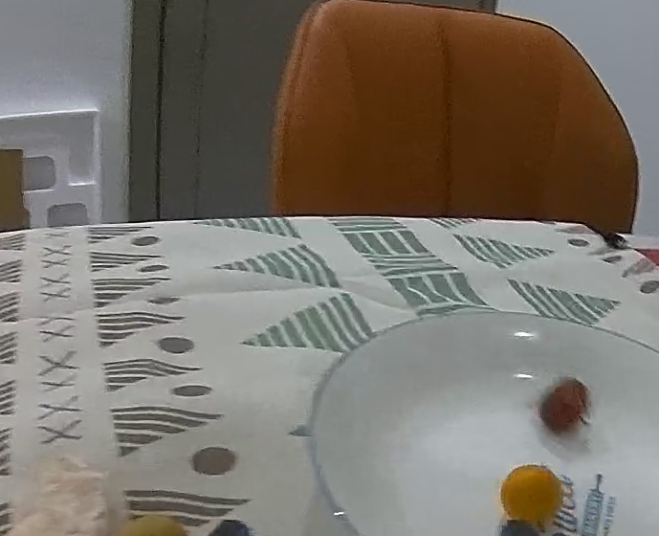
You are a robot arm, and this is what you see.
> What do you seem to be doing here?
I seem to be handling small objects on or around a white plate.
> what depth is the orange chair at [452, 111] at
[inches] No need to be exact. Format: JSON
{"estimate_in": 33}
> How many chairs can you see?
Just one chair
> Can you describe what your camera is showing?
A table with a patterned cloth holds a white plate with a small reddish-brown item and a round yellow item, with an orange-brown chair behind it.
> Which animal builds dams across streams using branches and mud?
The beaver
> What's the camera depth reading for the spot at [62, 527], in inches? No need to be exact. Format: JSON
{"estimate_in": 9}
